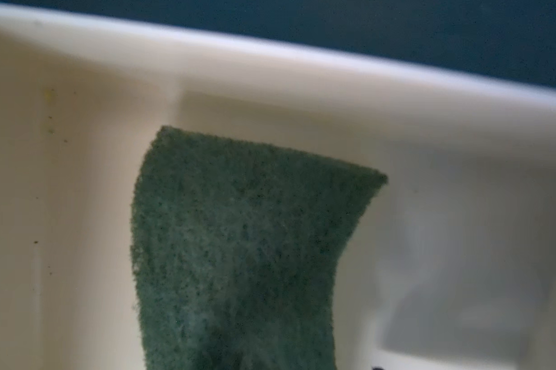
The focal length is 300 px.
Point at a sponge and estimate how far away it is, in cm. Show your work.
Pixel: (240, 270)
Edges: (137, 303), (333, 336)
Apparent span = sqrt((333 - 137)^2 + (336 - 303)^2) = 199 px
True span ≈ 6.6 cm
Depth = focal length * true span / apparent span = 300 * 6.6 / 199 = 9.9 cm
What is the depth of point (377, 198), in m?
0.113
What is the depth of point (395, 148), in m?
0.108
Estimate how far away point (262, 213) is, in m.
0.094
